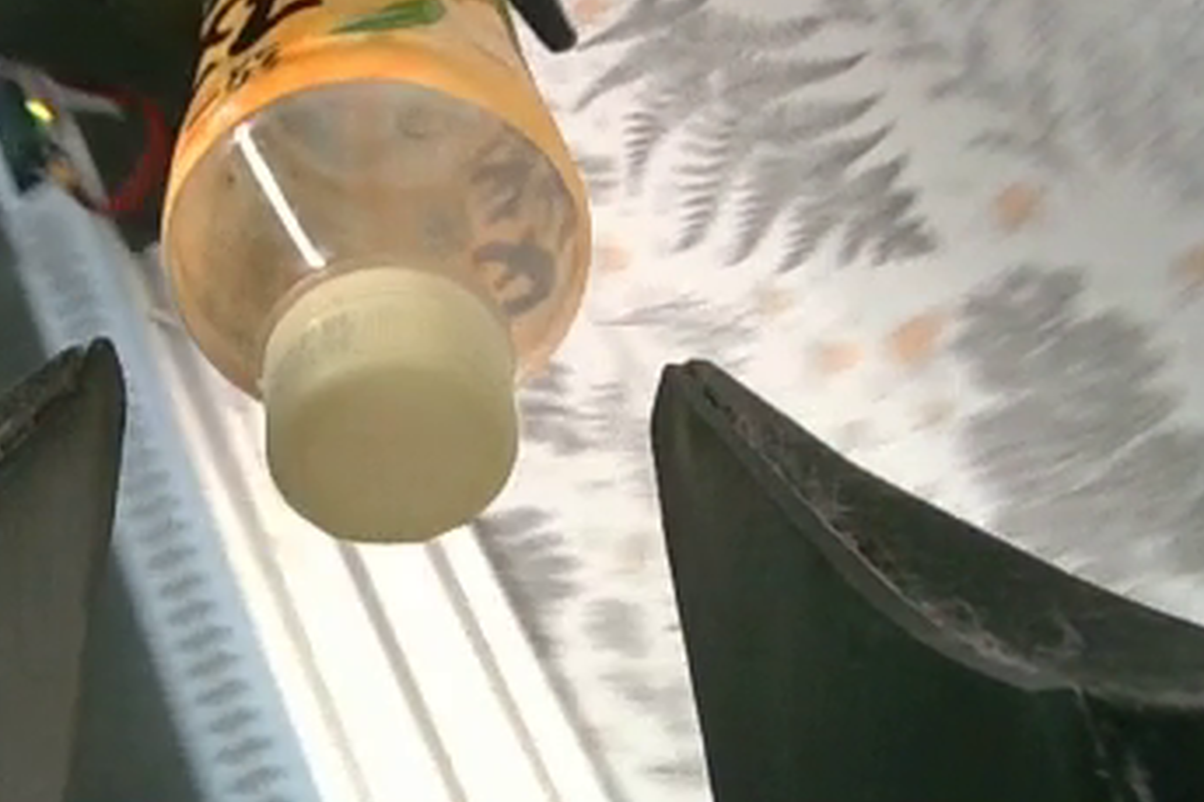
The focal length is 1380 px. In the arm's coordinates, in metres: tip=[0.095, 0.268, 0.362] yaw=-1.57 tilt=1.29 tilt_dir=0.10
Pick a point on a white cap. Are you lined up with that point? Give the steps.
White cap: at (390, 418)
Where the gripper would land if lowered straight down: (419, 408)
Error right in the picture ≈ -0.004 m
Error up in the picture ≈ -0.001 m
Picture right, in the arm's axes = (cos(yaw), sin(yaw)) = (cos(-1.57), sin(-1.57)) = (0.001, -1.000)
Picture up, in the arm's axes = (-sin(yaw), cos(yaw)) = (1.000, 0.001)
Move = error right × picture right + error up × picture up = -0.004 × (0.001, -1.000) + (-0.001) × (1.000, 0.001) = (-0.001, 0.004) m
Target = tip + move = (0.095, 0.268) + (-0.001, 0.004) = (0.094, 0.272) m
Distance to move = √((-0.001)² + 0.004²) = 0.004 m
Lined up (within 0.02 m)? 0.004 < 0.02, so yes
